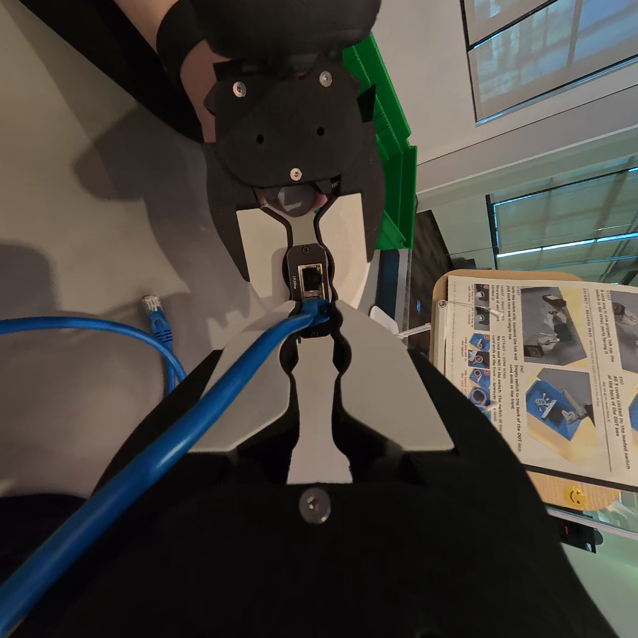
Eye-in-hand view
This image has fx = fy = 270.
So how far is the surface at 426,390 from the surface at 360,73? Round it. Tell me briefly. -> About 0.5 m apart.
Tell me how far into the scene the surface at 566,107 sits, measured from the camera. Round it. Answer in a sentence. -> It's roughly 2.5 m from the lens.
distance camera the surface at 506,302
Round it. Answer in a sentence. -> It's 0.4 m away.
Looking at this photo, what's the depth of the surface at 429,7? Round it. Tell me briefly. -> 2.0 m.
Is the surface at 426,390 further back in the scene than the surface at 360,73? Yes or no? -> no
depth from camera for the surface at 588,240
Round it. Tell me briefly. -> 4.3 m or so.
